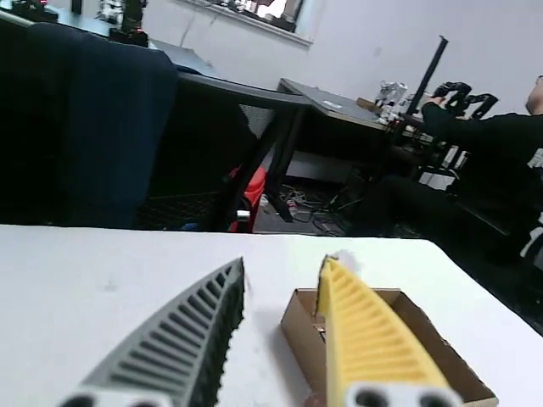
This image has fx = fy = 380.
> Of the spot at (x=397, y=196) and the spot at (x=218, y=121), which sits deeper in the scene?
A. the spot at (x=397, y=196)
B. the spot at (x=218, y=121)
A. the spot at (x=397, y=196)
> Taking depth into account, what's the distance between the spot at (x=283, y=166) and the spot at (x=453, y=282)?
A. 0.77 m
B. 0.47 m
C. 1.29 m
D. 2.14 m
C. 1.29 m
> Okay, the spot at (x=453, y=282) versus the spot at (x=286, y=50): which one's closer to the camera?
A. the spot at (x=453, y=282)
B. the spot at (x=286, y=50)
A. the spot at (x=453, y=282)
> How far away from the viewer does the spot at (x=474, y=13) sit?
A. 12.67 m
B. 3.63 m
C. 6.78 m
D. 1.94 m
D. 1.94 m
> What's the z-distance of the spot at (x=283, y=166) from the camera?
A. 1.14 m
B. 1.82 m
B. 1.82 m
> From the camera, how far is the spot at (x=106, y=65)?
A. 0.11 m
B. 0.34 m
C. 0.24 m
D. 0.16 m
B. 0.34 m
